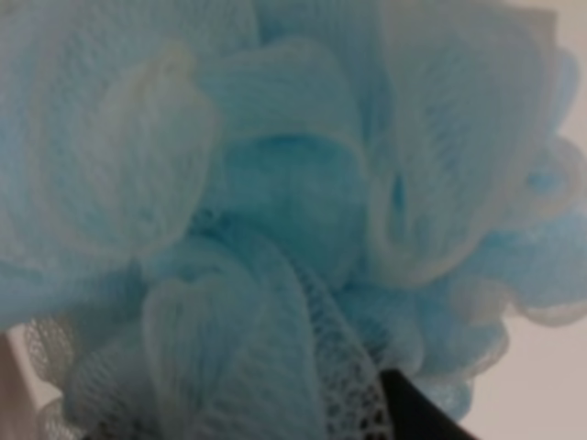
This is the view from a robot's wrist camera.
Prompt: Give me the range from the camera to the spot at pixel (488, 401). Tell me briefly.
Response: The spot at pixel (488, 401) sits 32.1 centimeters from the camera.

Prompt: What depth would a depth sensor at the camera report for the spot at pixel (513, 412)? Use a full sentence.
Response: From the viewpoint of this photo, the spot at pixel (513, 412) is 32.0 centimeters away.

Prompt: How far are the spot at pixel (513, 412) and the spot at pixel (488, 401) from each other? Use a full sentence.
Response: The spot at pixel (513, 412) and the spot at pixel (488, 401) sit about 1.5 centimeters from each other.

